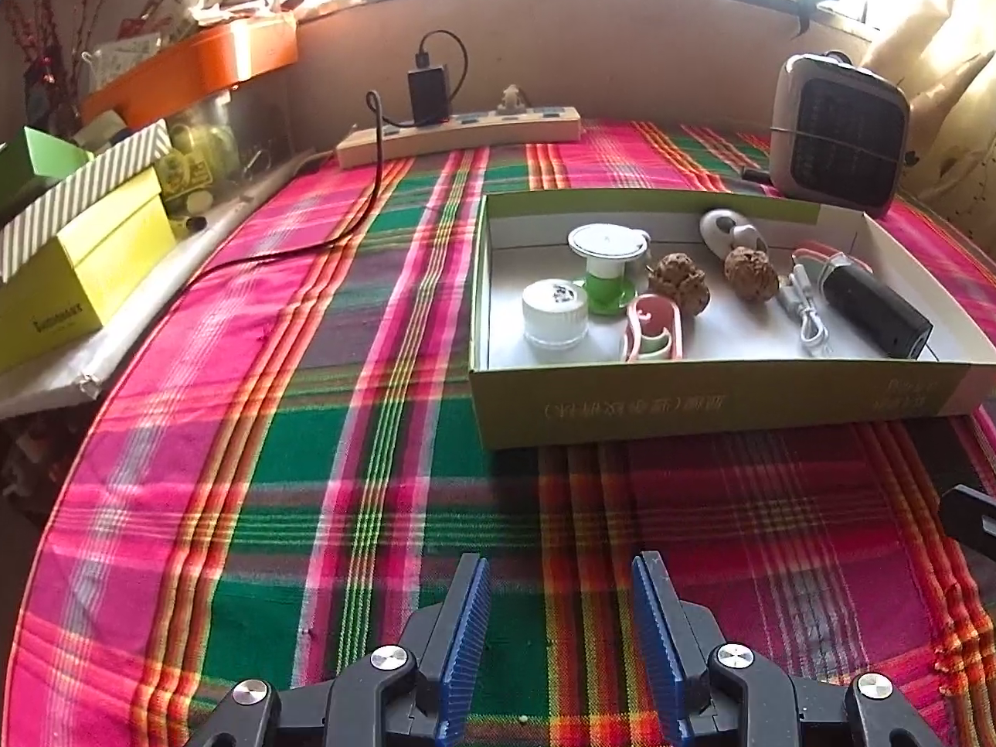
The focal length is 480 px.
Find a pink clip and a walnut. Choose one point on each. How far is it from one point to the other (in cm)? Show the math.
Pink clip: at (655, 332), depth ≈ 18.4 cm
Walnut: at (676, 280), depth ≈ 18.5 cm
Gap in the image plane ≈ 2.5 cm
Depth gap = 18.5 - 18.4 = 0.1 cm
Total distance = √(gap in the image plane² + depth gap²) = √(2.5² + 0.1²) = 2.5 cm
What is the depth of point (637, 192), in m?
0.228
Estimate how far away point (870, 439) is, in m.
0.166
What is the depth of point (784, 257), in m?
0.249
